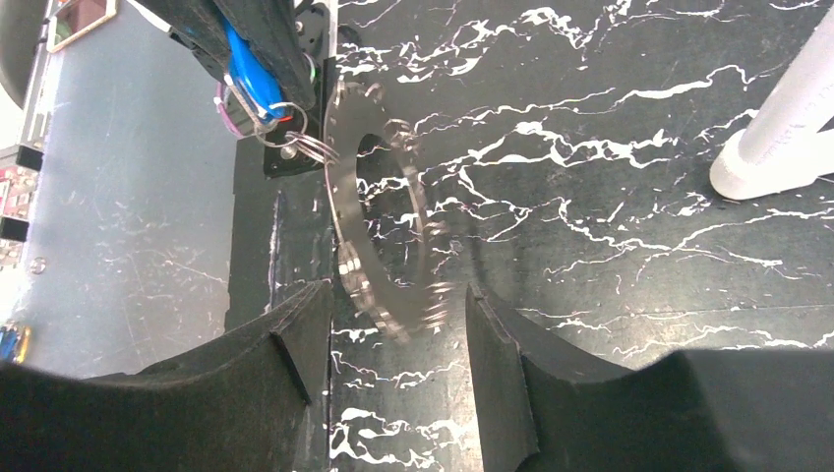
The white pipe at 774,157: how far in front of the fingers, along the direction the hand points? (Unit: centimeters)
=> Approx. 8.8 centimeters
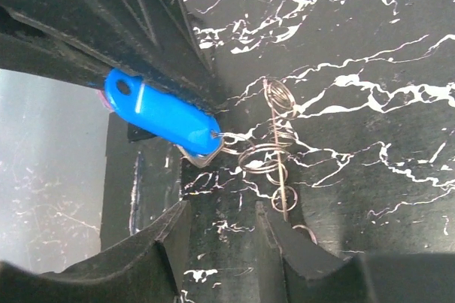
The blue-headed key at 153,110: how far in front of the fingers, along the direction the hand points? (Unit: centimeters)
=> Approx. 0.6 centimeters
